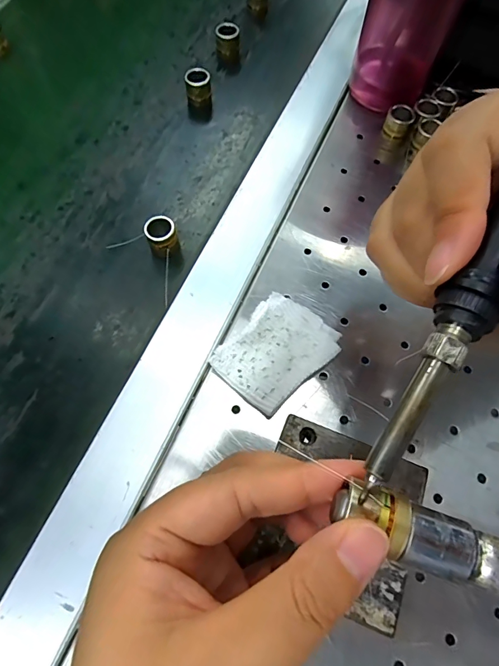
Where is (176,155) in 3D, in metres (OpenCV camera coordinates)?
(-0.056, -0.135, 0.311)

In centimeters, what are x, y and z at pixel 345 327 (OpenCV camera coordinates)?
(6.0, -0.4, 25.4)

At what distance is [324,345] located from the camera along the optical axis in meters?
0.24

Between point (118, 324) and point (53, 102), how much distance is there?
219 mm

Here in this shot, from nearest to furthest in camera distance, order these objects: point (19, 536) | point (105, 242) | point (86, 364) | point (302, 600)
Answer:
point (302, 600)
point (19, 536)
point (86, 364)
point (105, 242)

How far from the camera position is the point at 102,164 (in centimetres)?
30.7

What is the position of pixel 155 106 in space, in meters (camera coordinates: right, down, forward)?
(-0.076, -0.184, 0.331)

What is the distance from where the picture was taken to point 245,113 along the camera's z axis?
32.7 centimetres

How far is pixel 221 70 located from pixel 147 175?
0.13 meters

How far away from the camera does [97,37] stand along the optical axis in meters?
0.38

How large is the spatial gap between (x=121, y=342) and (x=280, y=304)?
0.10m

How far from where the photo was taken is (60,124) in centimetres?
32.5

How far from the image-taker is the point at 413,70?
32.0 cm

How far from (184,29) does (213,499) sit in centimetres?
40.9

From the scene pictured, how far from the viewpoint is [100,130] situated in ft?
1.05

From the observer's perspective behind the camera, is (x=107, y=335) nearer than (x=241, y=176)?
Yes

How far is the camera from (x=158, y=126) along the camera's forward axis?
0.32 meters

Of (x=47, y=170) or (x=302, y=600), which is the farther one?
(x=47, y=170)

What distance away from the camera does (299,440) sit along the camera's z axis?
0.704 ft

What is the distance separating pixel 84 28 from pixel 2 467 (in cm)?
39.7

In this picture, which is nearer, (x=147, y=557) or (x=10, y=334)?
(x=147, y=557)

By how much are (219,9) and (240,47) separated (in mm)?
58

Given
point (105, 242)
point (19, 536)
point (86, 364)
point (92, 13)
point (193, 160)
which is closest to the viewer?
point (19, 536)
